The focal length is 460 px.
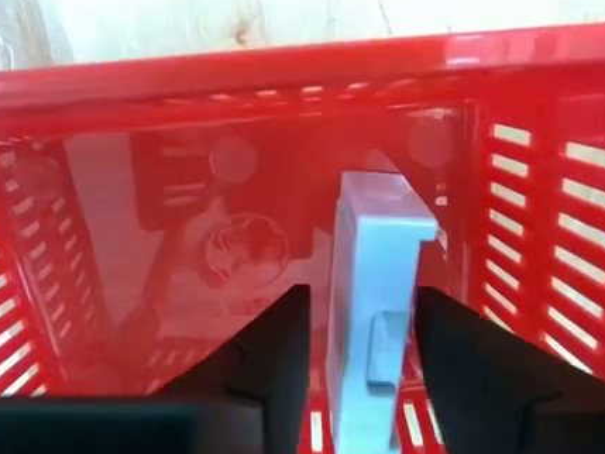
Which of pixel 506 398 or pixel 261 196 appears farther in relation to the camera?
pixel 261 196

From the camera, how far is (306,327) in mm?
89

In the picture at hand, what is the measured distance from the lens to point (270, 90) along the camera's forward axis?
0.061 metres

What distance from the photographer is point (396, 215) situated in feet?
0.312

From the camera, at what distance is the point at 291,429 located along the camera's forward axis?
7.9 centimetres

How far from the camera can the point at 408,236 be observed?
9.4cm

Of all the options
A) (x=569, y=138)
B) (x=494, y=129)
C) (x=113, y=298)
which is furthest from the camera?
(x=113, y=298)

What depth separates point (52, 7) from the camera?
107 millimetres

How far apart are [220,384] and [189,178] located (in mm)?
70

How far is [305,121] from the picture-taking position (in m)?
0.115

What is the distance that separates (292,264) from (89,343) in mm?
66

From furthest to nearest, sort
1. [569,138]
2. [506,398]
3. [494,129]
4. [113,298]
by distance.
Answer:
[113,298], [494,129], [569,138], [506,398]

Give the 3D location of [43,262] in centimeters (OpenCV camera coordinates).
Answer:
(-7.2, 1.0, 12.9)

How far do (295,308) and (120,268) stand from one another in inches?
2.47

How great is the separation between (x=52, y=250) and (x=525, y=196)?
4.84 inches

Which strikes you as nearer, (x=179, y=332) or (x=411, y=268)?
(x=411, y=268)

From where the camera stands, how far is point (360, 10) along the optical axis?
0.348 ft

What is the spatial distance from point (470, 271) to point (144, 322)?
0.313ft

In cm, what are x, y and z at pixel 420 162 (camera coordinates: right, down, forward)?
(3.1, -1.7, 11.8)

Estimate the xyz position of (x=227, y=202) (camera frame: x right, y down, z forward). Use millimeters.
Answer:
(-20, -7, 123)

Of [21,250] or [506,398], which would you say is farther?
[21,250]

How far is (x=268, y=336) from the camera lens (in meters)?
0.078

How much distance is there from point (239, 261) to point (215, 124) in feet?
0.124
